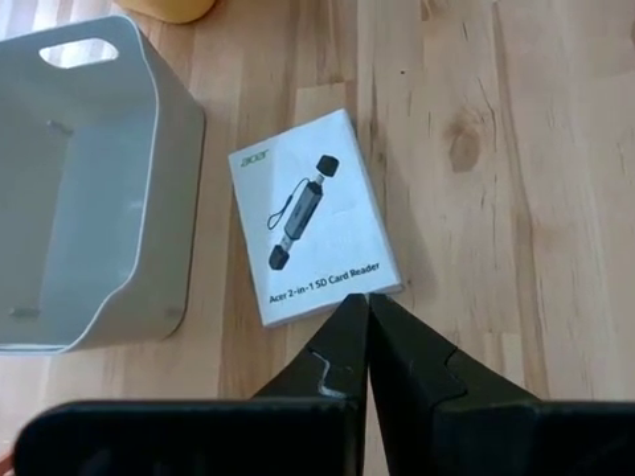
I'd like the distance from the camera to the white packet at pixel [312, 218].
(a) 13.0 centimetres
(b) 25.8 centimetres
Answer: (b) 25.8 centimetres
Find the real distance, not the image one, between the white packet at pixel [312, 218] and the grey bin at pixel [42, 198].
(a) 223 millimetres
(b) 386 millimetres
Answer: (a) 223 millimetres
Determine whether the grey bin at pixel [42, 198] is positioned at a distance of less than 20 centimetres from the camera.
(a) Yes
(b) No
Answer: (b) No
